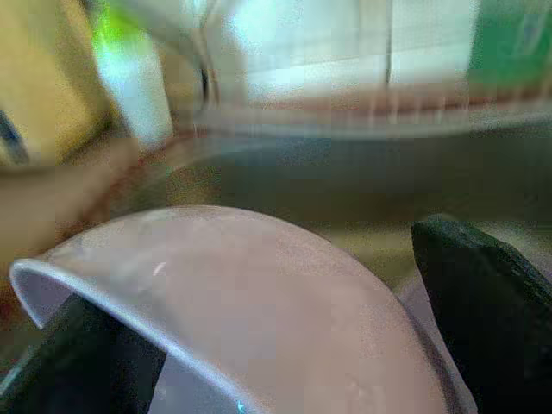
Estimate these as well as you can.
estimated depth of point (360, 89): 36.9 cm.
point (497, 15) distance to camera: 28.1 cm.
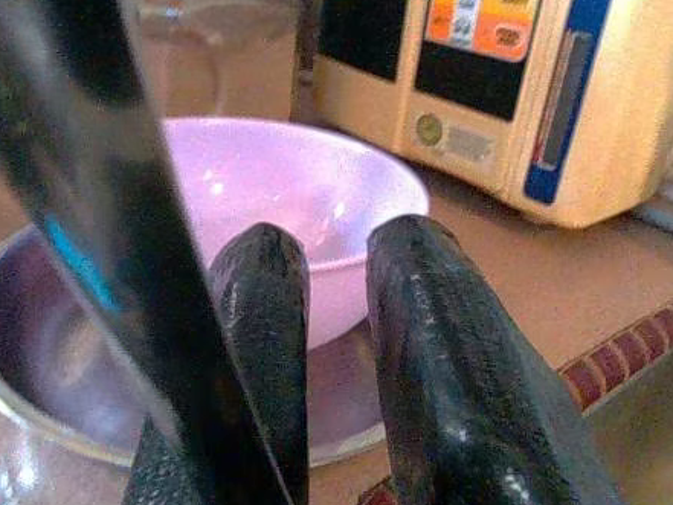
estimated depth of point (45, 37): 3.6 cm.
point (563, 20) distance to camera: 29.7 cm.
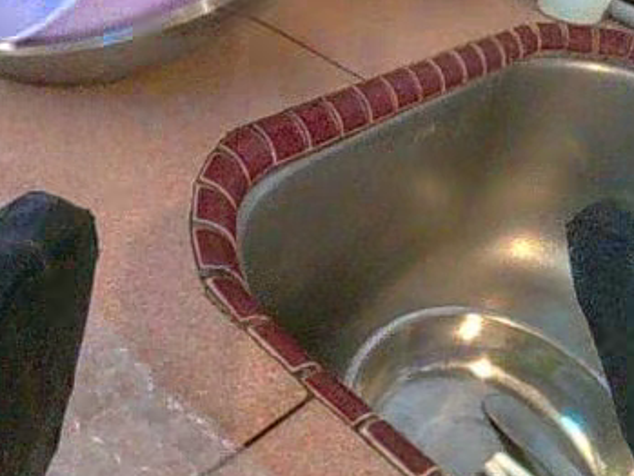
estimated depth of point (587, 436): 34.4 cm.
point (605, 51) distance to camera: 41.1 cm.
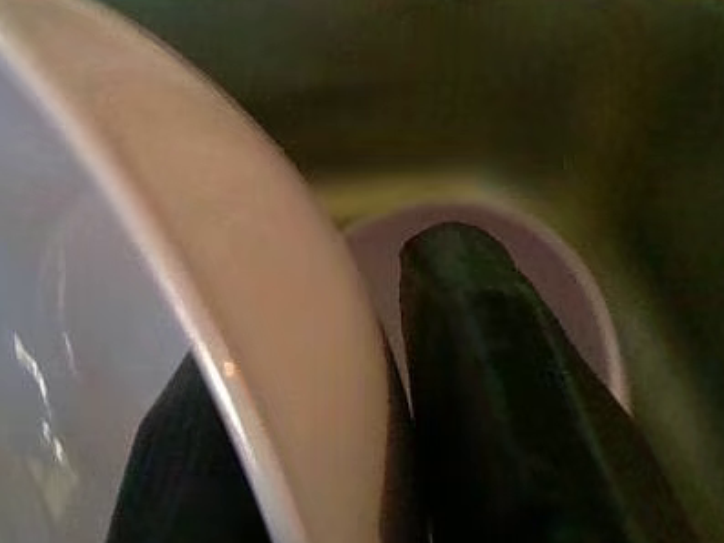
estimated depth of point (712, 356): 29.4 cm.
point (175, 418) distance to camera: 6.3 cm.
